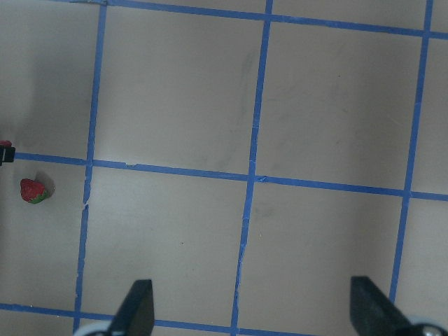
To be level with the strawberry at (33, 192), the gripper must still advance 29.7 cm.
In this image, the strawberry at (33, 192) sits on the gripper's left.
